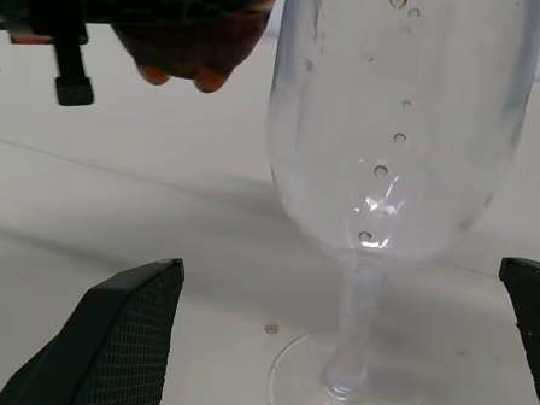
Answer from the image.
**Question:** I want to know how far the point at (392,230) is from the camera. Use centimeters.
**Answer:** 12.9 cm

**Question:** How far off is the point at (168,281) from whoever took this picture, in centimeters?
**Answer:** 9.5 cm

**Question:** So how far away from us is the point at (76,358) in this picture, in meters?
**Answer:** 0.062 m

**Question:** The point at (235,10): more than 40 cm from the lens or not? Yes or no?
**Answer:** No

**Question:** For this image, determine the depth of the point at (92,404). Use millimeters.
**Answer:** 60 mm

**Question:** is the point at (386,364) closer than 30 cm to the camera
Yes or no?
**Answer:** Yes

